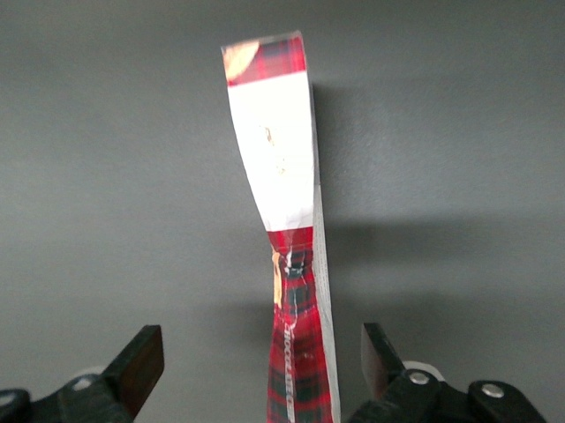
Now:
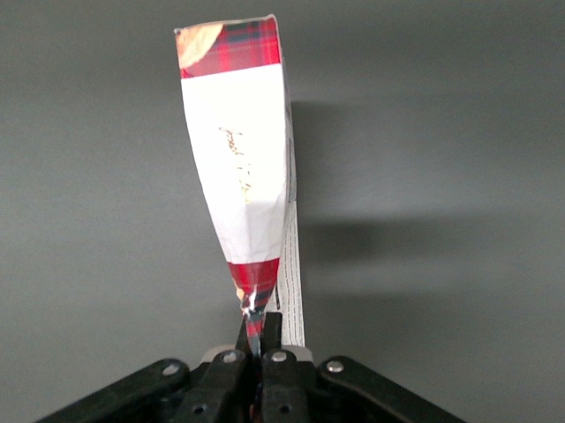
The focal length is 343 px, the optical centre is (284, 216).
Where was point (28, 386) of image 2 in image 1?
[96, 349]
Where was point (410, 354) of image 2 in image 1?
[490, 321]
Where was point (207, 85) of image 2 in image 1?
moved
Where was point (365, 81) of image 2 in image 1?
[441, 27]
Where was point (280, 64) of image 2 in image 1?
moved
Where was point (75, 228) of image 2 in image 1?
[138, 194]
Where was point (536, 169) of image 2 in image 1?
out of view
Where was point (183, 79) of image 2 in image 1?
moved
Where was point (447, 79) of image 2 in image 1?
[537, 17]
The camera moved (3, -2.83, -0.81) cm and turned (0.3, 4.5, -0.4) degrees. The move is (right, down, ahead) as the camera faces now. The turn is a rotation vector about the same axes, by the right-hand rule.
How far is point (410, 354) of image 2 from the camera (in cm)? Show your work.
Same point in image 1: (490, 321)
Lens distortion: small
Corrected for the turn = (490, 321) rotated by (-0.3, -4.5, 0.4) degrees = (455, 320)
Disparity in x = 455 - 410 = 45 px
Pixels from centre = 455 - 284 = 171 px
Depth = (focal length * move right - pixels from centre * move ahead) / disparity = (343 * 3 - 171 * (-0.81)) / 45 = (1029 - (-138.51)) / 45 = 1167.51 / 45 = 25.9 cm
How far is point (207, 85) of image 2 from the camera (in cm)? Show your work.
Same point in image 1: it moved, so can't triangulate
Estimated depth ~ 11.2 cm
